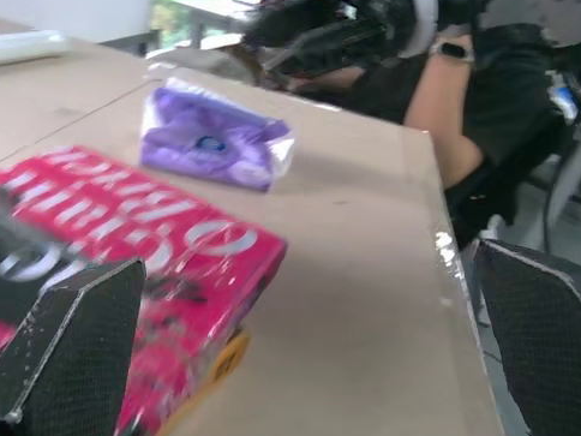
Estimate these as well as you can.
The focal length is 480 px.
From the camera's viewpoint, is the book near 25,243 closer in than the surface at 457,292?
yes

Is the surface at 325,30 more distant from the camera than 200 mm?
yes

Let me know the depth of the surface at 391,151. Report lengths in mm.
564

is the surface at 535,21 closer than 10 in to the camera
no

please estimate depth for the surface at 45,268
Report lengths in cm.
18.8

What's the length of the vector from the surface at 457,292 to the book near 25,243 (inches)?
10.9

